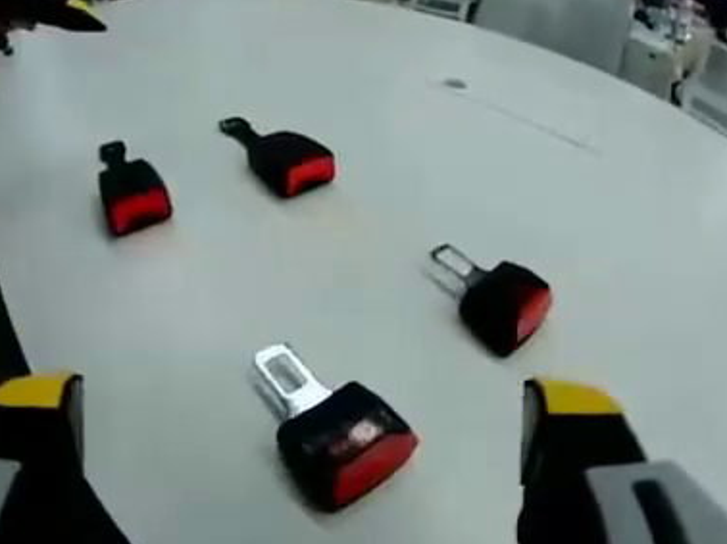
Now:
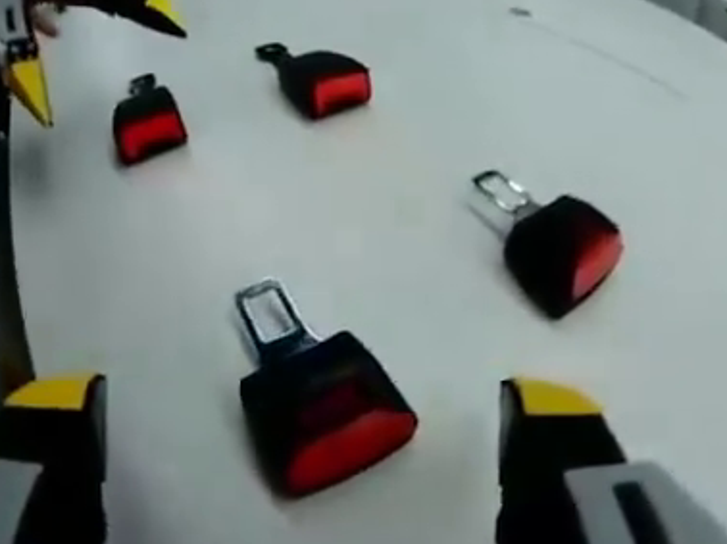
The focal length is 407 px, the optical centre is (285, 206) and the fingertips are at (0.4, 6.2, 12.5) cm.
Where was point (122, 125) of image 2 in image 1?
[111, 199]
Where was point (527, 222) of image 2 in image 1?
[478, 285]
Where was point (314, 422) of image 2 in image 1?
[341, 452]
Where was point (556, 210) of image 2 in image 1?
[499, 274]
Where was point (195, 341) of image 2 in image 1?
[221, 394]
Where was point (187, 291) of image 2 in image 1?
[202, 354]
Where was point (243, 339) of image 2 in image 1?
[263, 393]
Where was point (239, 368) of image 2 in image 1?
[263, 416]
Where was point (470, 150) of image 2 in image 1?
[421, 224]
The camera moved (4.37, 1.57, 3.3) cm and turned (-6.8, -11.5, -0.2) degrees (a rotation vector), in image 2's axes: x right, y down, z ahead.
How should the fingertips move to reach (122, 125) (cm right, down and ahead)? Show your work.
In image 1: (111, 199)
Lens distortion: small
Without the rotation = (111, 199) rotated by (6.8, 11.5, 0.2) degrees = (200, 152)
Disparity in x = 200 - 122 = 78 px
Pixels from centre = 200 - 285 = -85 px
Depth = (focal length * move right - pixels from centre * move ahead) / disparity = (407 * 4.37 - (-85) * 3.3) / 78 = (1778.59 - (-280.5)) / 78 = 2059.09 / 78 = 26.4 cm
Right of the camera ~ -11.4 cm
Down from the camera ~ -5.6 cm
Offset = (right, down, depth) - fingertips = (-11.4, -5.6, 26.4) - (0.4, 6.2, 12.5) = (-11.8, -11.8, 13.9) cm
Between the fingers? no
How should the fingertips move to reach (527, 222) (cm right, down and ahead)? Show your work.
In image 1: (478, 285)
Lens distortion: too large to triangulate
Depth ~ 16.3 cm
Right of the camera ~ 11.1 cm
Down from the camera ~ 0.7 cm
Offset = (right, down, depth) - fingertips = (11.1, 0.7, 16.3) - (0.4, 6.2, 12.5) = (10.7, -5.5, 3.8) cm
Between the fingers? no
